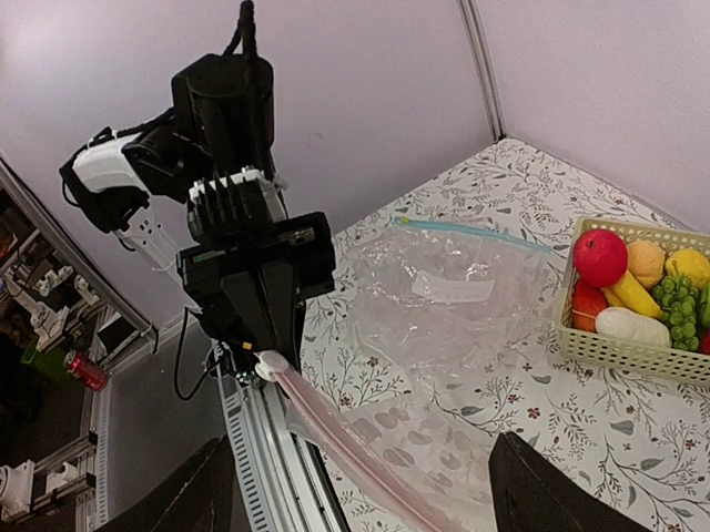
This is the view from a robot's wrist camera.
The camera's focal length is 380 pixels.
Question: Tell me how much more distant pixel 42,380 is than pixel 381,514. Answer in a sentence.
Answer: Depth-wise, pixel 42,380 exceeds pixel 381,514 by 84.9 in.

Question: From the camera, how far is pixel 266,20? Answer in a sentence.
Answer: The distance from the camera to pixel 266,20 is 23.2 in.

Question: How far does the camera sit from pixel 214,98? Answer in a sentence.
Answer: From the lens, pixel 214,98 is about 7.9 in away.

